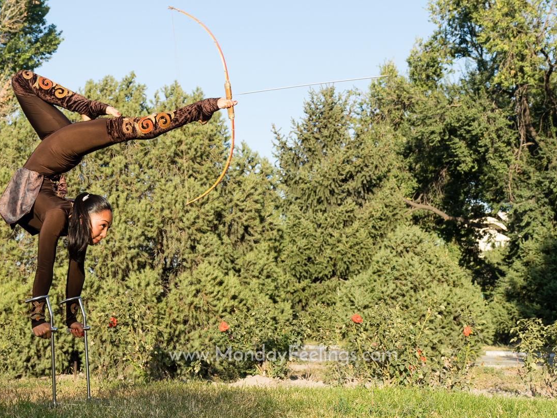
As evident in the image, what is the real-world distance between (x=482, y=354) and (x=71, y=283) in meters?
7.60

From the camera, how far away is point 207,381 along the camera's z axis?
7130mm

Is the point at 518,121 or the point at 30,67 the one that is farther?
the point at 30,67

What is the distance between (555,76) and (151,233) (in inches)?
647

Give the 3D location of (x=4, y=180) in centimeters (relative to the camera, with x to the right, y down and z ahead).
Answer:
(-553, -58, 1049)

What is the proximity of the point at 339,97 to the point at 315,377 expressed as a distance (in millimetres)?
8201

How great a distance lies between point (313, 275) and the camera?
13.2m

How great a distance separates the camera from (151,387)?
595 centimetres

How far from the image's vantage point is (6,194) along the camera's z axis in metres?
3.91

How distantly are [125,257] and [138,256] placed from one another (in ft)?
0.77

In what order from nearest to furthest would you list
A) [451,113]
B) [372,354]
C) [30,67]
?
[372,354] < [451,113] < [30,67]

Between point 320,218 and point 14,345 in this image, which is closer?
point 14,345

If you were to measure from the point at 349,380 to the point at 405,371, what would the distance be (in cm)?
91

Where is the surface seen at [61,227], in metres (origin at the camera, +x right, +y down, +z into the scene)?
(-1.63, 0.14, 3.89)

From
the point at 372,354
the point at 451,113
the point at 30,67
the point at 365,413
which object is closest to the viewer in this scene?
the point at 365,413

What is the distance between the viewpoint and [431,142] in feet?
67.7

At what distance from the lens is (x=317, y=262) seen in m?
13.1

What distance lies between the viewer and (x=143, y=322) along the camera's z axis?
794cm

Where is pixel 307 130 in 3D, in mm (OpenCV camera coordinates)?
(824, -2194, 14423)

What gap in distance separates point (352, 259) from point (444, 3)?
1450 cm

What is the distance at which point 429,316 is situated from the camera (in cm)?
800

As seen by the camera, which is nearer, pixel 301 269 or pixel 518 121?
pixel 301 269

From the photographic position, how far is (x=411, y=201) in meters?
22.7
